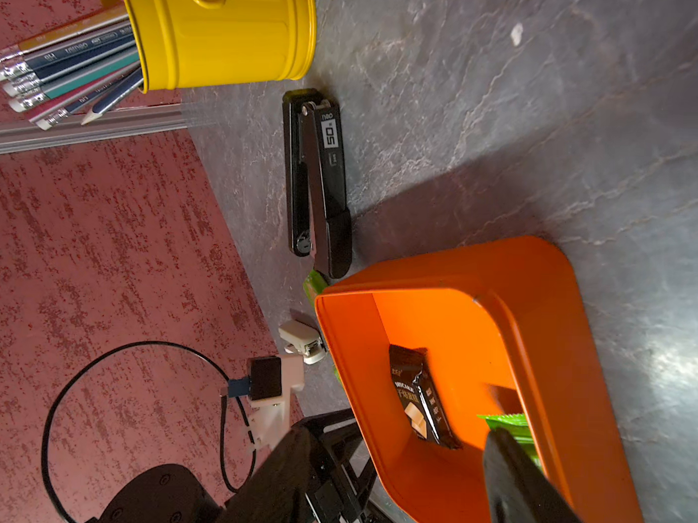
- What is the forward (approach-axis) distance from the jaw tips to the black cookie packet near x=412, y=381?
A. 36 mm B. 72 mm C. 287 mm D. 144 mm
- D
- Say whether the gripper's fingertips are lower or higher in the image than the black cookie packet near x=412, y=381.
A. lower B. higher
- A
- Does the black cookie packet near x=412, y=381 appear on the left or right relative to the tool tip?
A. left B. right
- B
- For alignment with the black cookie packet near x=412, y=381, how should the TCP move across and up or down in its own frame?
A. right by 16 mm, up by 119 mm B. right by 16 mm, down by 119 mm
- B
